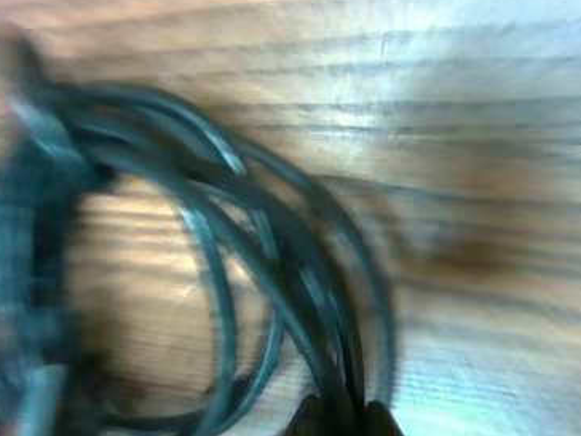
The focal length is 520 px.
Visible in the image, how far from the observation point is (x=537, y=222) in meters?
0.116

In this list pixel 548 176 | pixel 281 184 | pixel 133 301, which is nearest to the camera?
pixel 548 176

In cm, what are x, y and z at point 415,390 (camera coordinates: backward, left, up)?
(-13.1, -3.3, -4.5)

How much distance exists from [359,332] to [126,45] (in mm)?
97

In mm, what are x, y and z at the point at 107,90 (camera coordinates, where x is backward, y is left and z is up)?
(-144, 47, 33)

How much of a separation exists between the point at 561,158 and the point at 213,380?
110mm

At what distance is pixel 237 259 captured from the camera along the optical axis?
0.141m

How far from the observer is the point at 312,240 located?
0.424 feet

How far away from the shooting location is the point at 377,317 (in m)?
0.131

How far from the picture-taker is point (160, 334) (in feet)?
0.504

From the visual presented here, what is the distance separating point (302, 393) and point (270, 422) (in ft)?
0.046

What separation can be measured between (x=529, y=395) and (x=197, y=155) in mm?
103

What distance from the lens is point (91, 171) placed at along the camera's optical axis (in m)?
0.144

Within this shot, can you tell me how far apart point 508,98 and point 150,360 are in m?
0.121

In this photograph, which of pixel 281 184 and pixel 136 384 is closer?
pixel 281 184

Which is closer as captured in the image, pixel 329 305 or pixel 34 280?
pixel 329 305

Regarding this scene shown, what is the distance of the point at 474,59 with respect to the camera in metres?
0.116

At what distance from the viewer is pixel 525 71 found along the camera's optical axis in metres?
0.113

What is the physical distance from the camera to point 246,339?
0.143 m

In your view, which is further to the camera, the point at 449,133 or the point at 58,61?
the point at 58,61

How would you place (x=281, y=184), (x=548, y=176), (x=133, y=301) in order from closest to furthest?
1. (x=548, y=176)
2. (x=281, y=184)
3. (x=133, y=301)

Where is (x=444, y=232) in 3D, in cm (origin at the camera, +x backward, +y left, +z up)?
(-12.3, -3.8, -0.4)

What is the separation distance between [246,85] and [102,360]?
9.2cm
